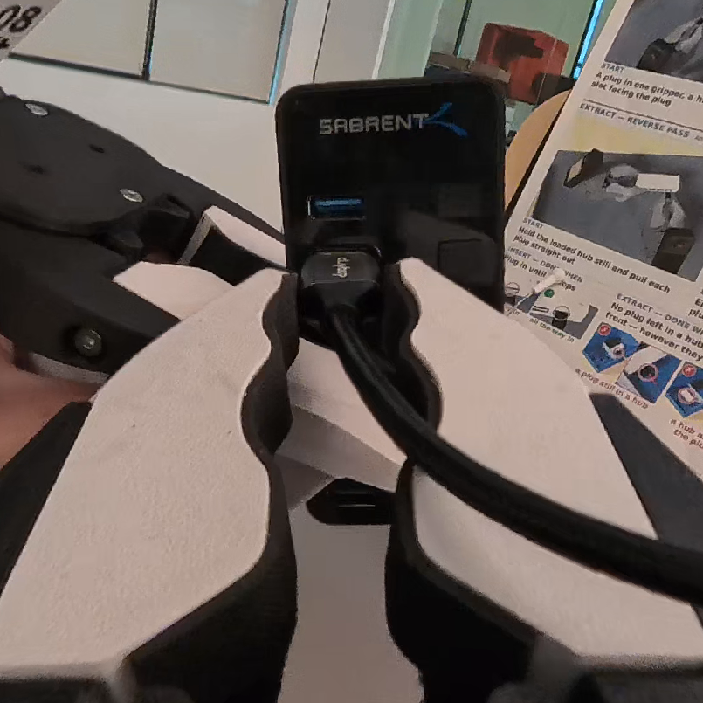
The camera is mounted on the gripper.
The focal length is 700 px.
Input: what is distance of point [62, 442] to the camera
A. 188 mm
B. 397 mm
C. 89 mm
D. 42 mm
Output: C. 89 mm
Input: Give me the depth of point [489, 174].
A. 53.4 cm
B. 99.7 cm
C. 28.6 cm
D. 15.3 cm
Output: D. 15.3 cm
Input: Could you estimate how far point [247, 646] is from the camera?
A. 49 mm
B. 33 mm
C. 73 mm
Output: C. 73 mm
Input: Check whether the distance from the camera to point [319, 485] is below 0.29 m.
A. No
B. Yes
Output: B. Yes
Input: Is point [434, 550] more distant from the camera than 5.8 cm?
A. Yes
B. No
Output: A. Yes
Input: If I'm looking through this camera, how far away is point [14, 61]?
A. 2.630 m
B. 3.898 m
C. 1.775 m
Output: A. 2.630 m
